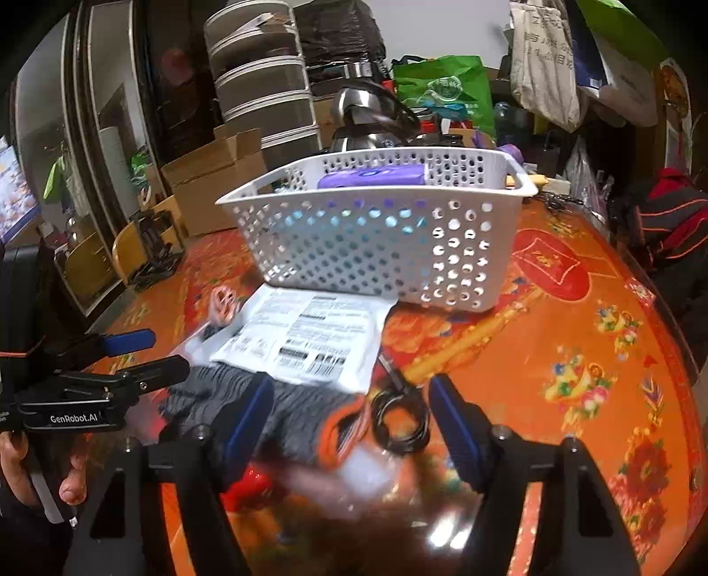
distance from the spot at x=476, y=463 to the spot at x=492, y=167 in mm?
about 334 mm

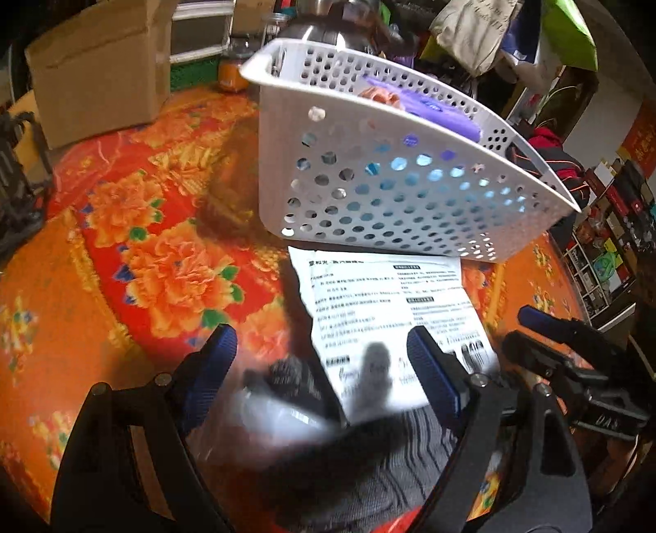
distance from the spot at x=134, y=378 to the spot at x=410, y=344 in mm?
about 160 mm

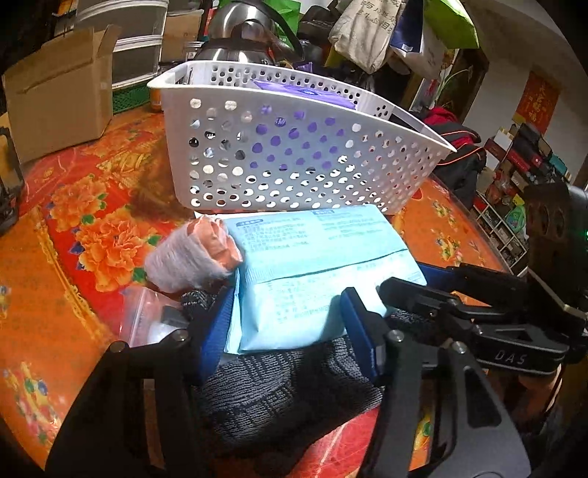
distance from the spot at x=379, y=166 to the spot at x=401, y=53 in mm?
about 711 mm

